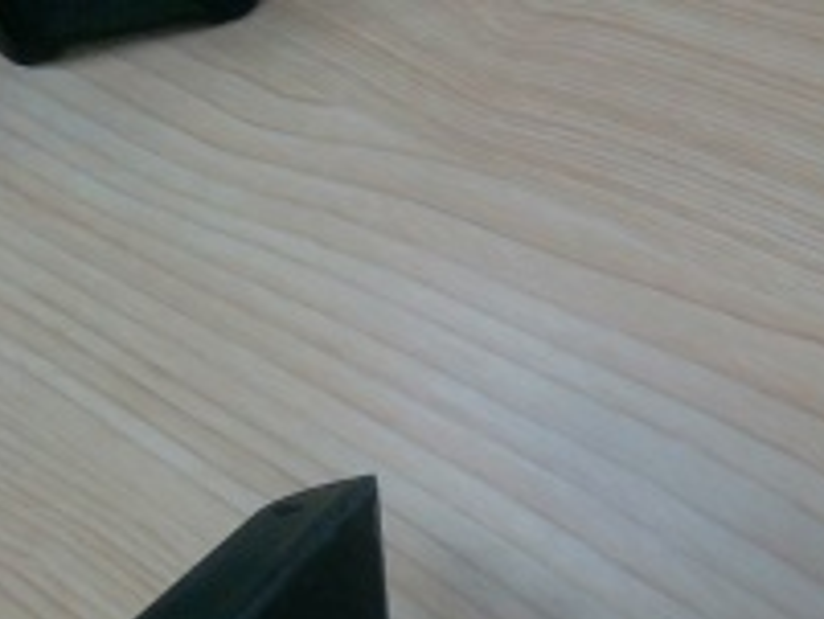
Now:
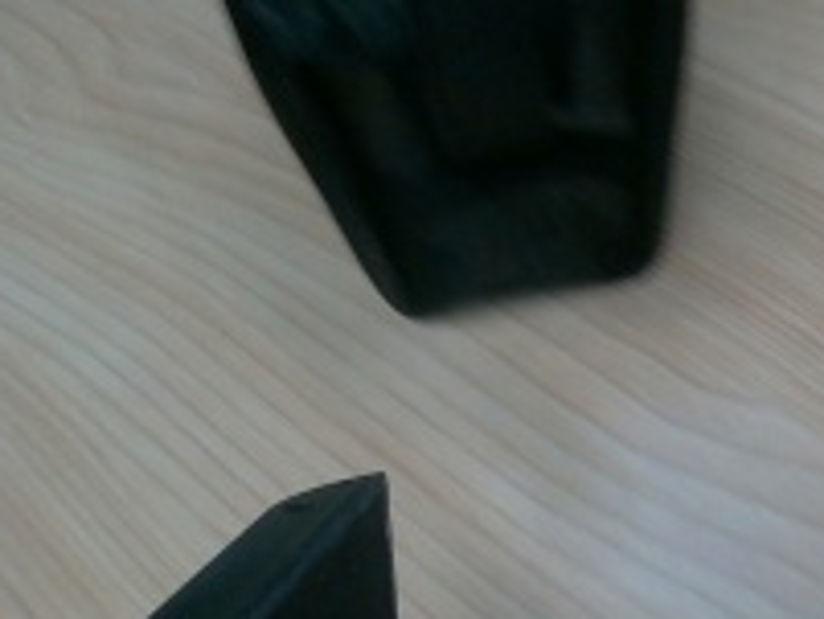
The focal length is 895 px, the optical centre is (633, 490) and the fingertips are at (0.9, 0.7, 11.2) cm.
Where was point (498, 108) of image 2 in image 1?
out of view
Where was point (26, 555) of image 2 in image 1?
out of view
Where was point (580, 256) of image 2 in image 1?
[186, 3]
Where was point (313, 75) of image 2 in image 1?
out of view
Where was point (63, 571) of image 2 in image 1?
out of view
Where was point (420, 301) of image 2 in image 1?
[28, 48]
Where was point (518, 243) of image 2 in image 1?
out of view
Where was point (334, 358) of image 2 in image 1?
out of view
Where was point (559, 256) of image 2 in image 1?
[165, 4]
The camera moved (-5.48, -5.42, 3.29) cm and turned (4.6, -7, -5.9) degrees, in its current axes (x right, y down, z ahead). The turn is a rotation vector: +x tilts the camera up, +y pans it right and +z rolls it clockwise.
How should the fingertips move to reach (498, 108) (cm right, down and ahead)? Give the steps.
In image 1: out of view, so can't triangulate
Depth ≈ 14.8 cm
Right of the camera = (x - centre x) × depth / focal length = (498 - 633) × 14.8 / 895 = -2.2 cm
Down from the camera = (y - centre y) × depth / focal length = (108 - 490) × 14.8 / 895 = -6.3 cm
Offset = (right, down, depth) - fingertips = (-2.2, -6.3, 14.8) - (0.9, 0.7, 11.2) = (-3.1, -7.0, 3.6) cm
Between the fingers? no
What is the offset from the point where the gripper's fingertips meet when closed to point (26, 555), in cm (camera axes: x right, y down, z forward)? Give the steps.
In image 1: out of view, so can't triangulate
Depth ≈ 15.7 cm
Right of the camera ≈ -10.8 cm
Down from the camera ≈ 1.1 cm
Offset = (right, down, depth) - fingertips = (-10.8, 1.1, 15.7) - (0.9, 0.7, 11.2) = (-11.7, 0.4, 4.5) cm
Between the fingers? no
